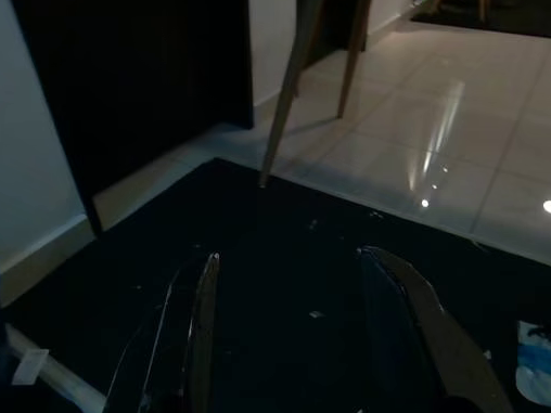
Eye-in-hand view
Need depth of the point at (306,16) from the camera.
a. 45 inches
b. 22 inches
a. 45 inches
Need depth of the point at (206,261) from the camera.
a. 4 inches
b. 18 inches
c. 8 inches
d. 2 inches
a. 4 inches
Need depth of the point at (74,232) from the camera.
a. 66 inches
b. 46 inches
b. 46 inches
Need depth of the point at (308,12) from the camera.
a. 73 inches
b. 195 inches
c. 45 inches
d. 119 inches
c. 45 inches
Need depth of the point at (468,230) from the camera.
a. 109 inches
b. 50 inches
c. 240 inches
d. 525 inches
b. 50 inches
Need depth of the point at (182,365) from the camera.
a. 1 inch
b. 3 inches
b. 3 inches
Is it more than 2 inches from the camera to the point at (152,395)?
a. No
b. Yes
b. Yes
